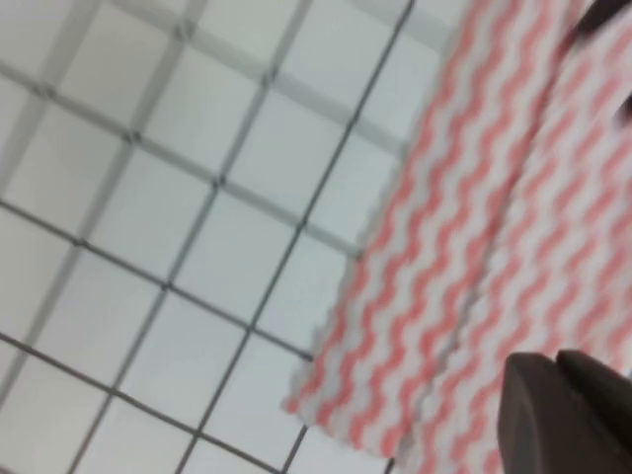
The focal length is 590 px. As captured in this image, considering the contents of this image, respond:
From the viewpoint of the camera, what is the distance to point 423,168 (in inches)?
10.20

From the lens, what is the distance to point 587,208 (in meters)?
0.260

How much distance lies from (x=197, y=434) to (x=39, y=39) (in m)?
0.180

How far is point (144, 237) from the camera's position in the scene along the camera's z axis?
0.839ft

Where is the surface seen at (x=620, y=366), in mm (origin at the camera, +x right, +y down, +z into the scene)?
(132, 52, 258)

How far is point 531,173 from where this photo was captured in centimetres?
26.0

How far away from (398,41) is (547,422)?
0.209 metres

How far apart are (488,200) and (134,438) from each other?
181 mm

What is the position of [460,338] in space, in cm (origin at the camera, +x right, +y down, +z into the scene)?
(6.4, 4.0, 25.6)

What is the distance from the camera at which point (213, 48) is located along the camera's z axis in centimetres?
25.8

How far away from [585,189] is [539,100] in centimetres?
4.3

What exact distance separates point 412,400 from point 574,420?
0.174 meters

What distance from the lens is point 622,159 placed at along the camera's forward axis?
0.853 ft

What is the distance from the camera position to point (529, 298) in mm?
258

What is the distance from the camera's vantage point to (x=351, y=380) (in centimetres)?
25.2

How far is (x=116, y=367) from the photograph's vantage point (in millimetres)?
253

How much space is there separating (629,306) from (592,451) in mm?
207

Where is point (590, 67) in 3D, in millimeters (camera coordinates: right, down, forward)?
(120, -77, 261)
